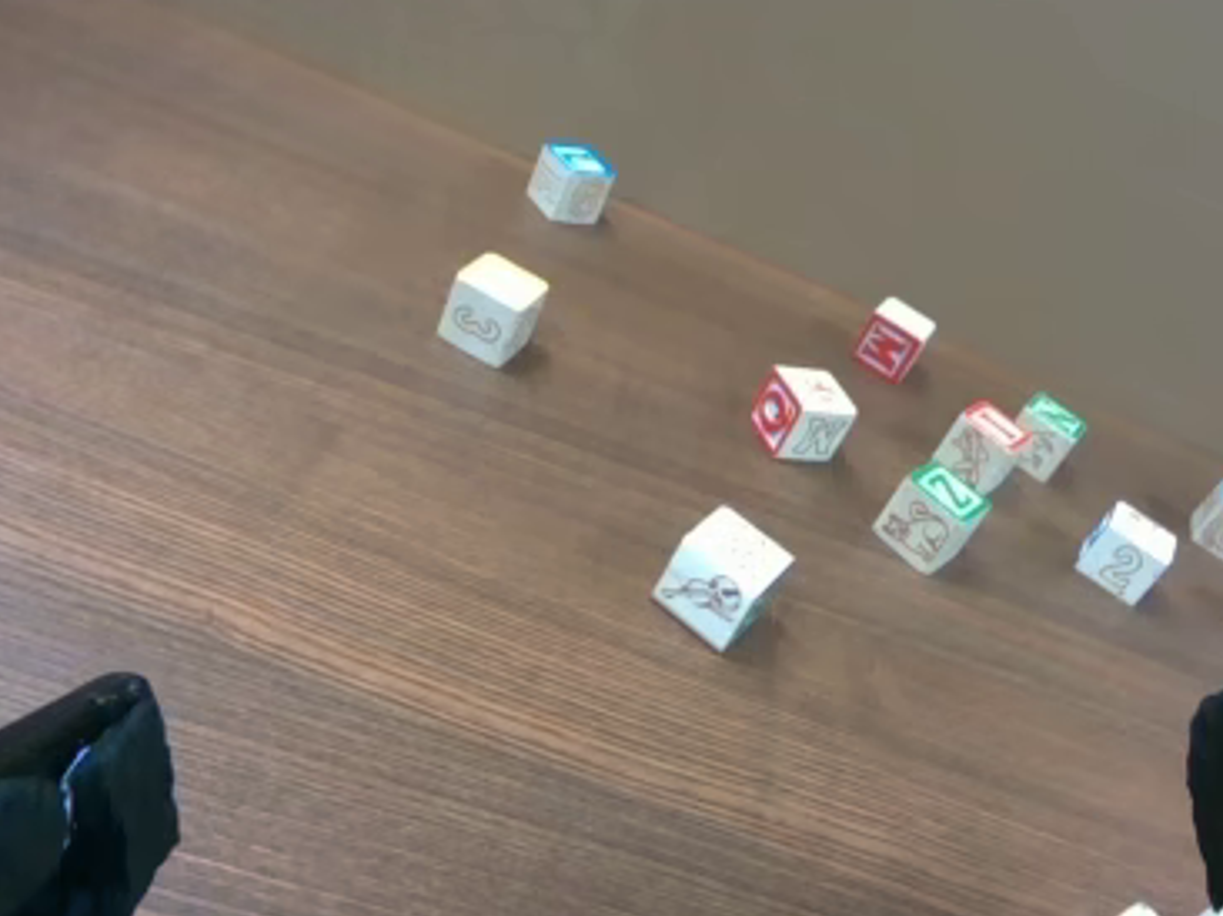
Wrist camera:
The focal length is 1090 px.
need width of the numbered cube at 716,590

1.3 inches

Do you know how wide the pinched cube at 806,409 is?
a) 1.6 inches
b) 7.9 inches
c) 4.6 inches
d) 2.7 inches

a

